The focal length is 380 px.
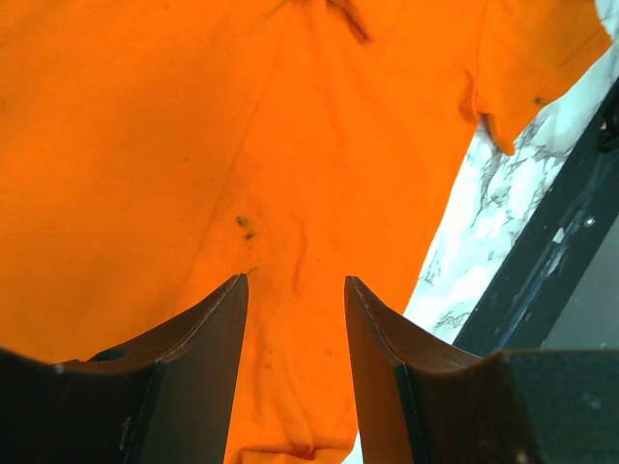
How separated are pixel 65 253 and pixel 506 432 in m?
0.206

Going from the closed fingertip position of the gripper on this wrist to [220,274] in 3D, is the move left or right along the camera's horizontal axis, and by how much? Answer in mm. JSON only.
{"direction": "left", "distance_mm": 48}

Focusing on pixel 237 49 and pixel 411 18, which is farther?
pixel 411 18

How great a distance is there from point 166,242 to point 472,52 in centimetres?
25.0

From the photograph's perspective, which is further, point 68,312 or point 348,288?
point 68,312

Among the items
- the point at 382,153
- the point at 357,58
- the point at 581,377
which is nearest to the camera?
the point at 581,377

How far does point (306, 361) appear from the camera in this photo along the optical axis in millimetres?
266

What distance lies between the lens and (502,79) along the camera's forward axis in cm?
29.6

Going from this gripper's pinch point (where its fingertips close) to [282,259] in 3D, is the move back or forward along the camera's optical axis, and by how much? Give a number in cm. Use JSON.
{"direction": "forward", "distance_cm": 9.2}

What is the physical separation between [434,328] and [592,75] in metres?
0.281

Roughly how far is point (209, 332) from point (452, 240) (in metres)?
0.263

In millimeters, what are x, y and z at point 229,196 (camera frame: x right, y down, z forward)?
(-47, -23, 217)

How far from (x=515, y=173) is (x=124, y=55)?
31.0 centimetres

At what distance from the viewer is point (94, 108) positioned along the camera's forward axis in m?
0.175

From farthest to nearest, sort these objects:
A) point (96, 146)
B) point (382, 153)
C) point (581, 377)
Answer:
point (382, 153) > point (96, 146) > point (581, 377)

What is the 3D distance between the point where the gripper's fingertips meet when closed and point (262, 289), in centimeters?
9.4

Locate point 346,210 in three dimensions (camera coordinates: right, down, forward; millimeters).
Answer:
(23, -18, 256)

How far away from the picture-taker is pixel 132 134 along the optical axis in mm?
186

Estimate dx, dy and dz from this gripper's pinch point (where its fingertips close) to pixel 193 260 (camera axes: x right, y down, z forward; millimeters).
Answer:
(-61, -5, 66)

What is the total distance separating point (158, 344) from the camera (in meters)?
0.081

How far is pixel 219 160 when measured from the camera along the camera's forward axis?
0.684 ft

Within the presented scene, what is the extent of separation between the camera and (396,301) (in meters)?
0.294

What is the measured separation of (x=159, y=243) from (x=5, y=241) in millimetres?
67

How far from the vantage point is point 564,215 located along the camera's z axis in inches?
14.90

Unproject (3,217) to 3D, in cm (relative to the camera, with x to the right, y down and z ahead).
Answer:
(-14.1, -0.9, 17.1)

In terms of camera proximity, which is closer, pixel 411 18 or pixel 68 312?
pixel 68 312

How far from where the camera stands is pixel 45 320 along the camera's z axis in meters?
0.187
